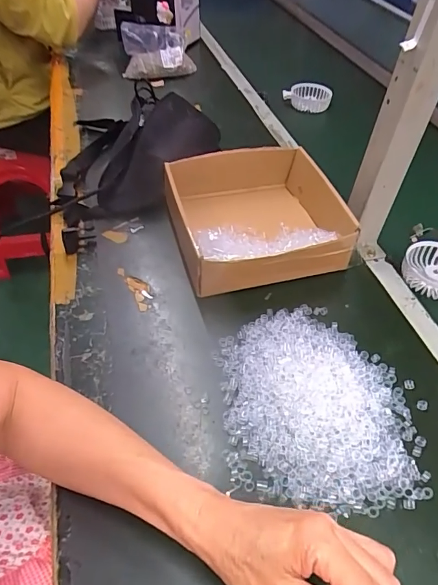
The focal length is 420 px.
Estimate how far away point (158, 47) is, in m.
0.93
